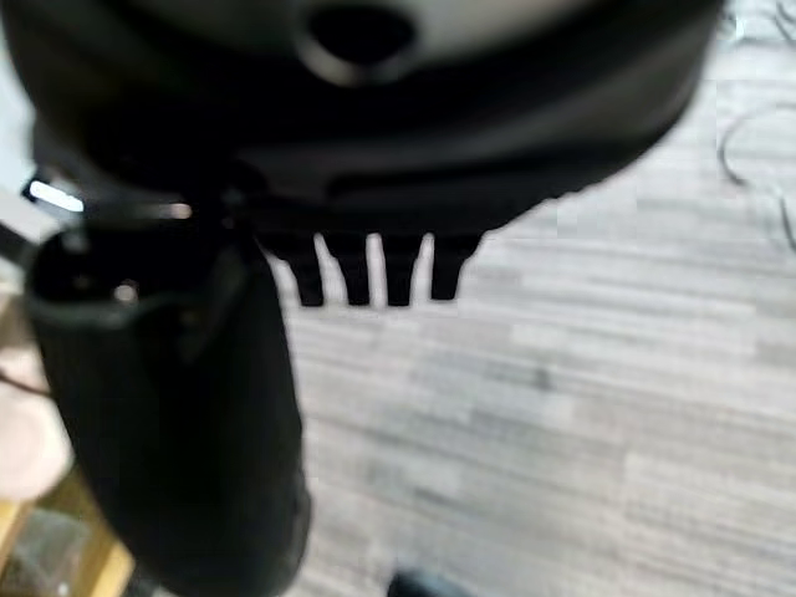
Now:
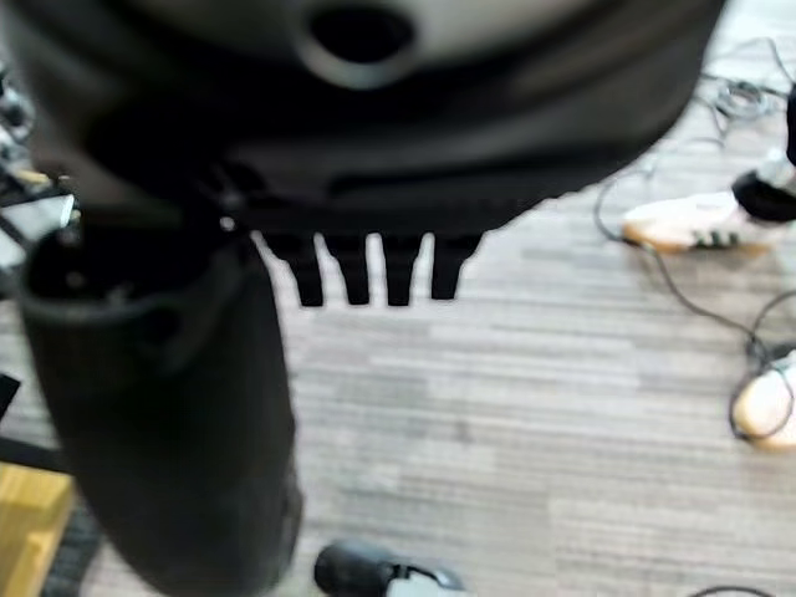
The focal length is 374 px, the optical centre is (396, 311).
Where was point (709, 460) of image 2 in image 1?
out of view
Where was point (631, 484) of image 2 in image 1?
[724, 454]
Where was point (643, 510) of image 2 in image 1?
[734, 482]
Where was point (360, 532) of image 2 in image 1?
[433, 452]
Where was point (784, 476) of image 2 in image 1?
out of view
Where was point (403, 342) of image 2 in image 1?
[490, 288]
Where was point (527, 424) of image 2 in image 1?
[614, 380]
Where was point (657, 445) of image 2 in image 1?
[764, 420]
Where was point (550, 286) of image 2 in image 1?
[663, 240]
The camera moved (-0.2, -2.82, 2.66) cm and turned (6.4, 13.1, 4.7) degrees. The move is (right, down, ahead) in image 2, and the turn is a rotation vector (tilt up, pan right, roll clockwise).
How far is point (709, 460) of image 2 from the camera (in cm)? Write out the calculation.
Same point in image 1: out of view, so can't triangulate
Depth: about 53.5 cm
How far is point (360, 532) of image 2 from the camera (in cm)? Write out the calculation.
Same point in image 1: (433, 452)
Lens distortion: small
Corrected for the turn = (433, 452) rotated by (-6.4, -13.1, -4.7) degrees = (361, 502)
Shift in y = 502 - 532 = -30 px
Pixels from centre = 502 - 311 = 191 px
Depth = (focal length * move down - pixels from centre * move ahead) / shift = (374 * (-2.82) - 191 * 2.66) / (-30) = (-1054.68 - 508.06) / (-30) = -1562.74 / (-30) = 52.1 cm
